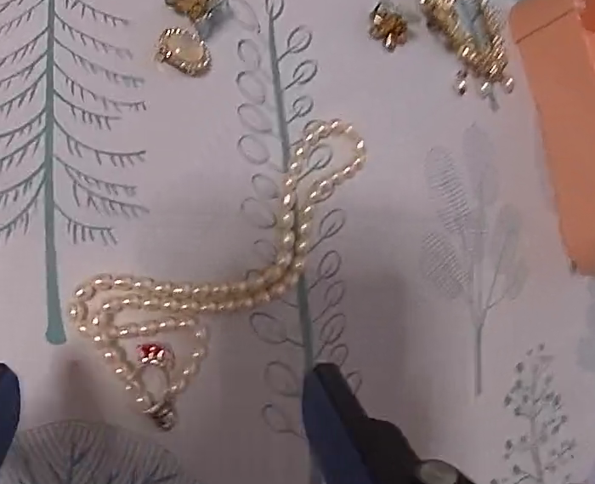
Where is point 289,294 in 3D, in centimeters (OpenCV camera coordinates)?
(-0.3, 1.8, 18.4)

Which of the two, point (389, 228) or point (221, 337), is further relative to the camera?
point (389, 228)

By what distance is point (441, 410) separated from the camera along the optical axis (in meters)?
0.214

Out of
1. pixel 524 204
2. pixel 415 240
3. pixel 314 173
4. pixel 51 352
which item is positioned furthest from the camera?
pixel 524 204

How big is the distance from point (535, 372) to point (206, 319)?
184 millimetres

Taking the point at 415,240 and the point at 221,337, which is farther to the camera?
the point at 415,240

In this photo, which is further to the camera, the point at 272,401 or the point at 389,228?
the point at 389,228

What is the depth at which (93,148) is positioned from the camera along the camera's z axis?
0.157 meters

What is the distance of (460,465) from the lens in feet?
0.714

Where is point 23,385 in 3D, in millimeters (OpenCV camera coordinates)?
(-80, 44, 137)

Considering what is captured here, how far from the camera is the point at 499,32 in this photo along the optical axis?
0.907ft

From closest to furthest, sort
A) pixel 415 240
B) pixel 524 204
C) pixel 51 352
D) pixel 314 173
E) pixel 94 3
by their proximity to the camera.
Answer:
pixel 51 352
pixel 94 3
pixel 314 173
pixel 415 240
pixel 524 204

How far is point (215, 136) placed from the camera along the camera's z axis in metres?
0.178

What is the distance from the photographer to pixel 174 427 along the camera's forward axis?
0.158 metres

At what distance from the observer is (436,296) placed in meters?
0.218

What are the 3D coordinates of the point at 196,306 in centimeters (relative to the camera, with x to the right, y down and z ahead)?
(-3.2, 2.1, 16.7)

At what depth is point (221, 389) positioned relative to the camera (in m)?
0.167

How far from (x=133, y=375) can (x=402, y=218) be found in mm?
123

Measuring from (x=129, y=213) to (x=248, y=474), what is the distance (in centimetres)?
9.8

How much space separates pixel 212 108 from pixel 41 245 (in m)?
0.076

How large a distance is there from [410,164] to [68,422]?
0.167 metres

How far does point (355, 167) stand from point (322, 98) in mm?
30

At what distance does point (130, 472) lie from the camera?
5.86 inches
